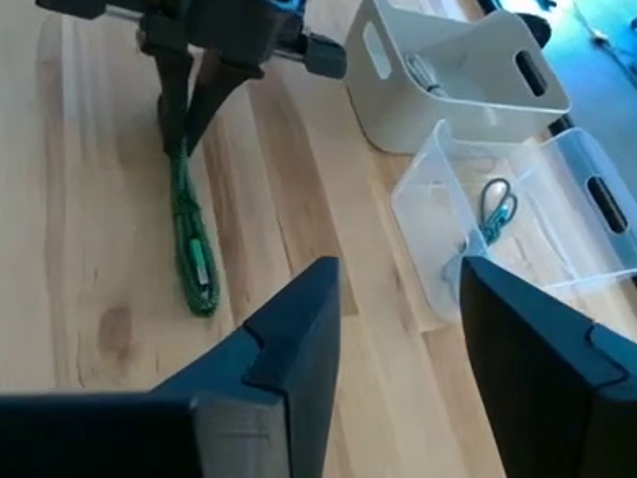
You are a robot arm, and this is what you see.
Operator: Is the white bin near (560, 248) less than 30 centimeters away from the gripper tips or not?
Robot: nope
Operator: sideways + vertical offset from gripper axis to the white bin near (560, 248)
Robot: 18.2 centimeters right; 17.5 centimeters down
